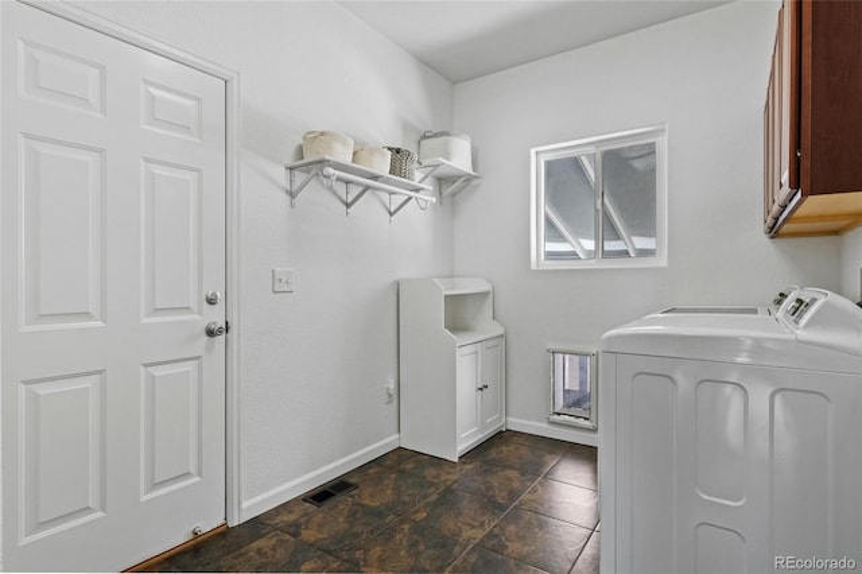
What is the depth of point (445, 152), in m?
3.104
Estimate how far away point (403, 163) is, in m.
2.652
